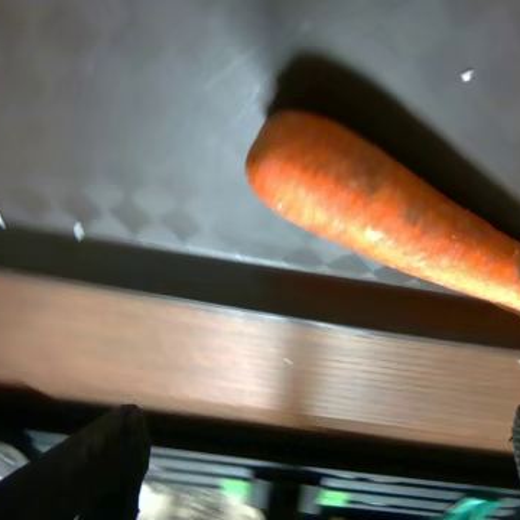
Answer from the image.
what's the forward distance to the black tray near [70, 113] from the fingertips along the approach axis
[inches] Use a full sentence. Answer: Along where the gripper points, the separation between its tips and the black tray near [70, 113] is 2.9 inches.
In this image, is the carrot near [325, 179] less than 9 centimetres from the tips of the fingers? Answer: yep
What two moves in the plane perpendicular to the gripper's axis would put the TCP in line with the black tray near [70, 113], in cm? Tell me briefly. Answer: Shift 7.7 centimetres left and 5.1 centimetres up.
